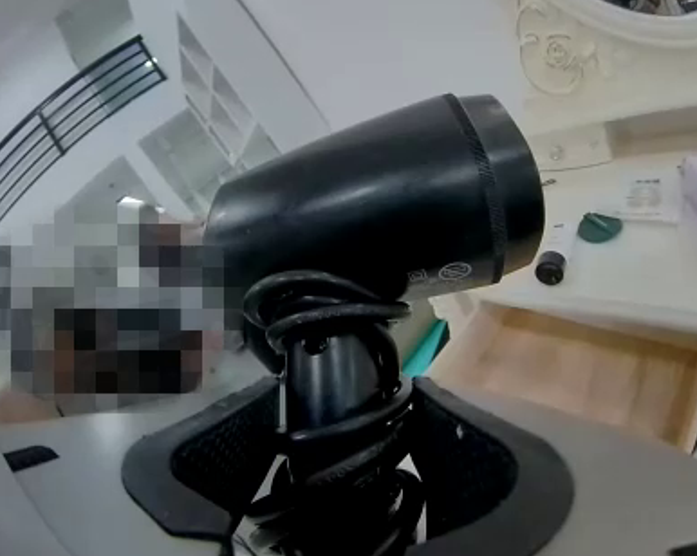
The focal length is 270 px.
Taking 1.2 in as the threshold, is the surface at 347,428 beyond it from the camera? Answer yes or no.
Yes.
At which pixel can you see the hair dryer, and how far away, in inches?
376,213, 3.1 in
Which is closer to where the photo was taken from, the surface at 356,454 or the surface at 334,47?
The surface at 356,454.
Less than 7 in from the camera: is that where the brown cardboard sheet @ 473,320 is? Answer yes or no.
Not in frame.
